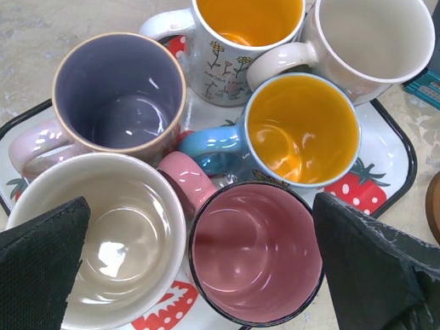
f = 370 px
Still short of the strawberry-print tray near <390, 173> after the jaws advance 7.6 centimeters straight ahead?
Yes
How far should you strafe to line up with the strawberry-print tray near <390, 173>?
Around 18.2 centimeters to the right.
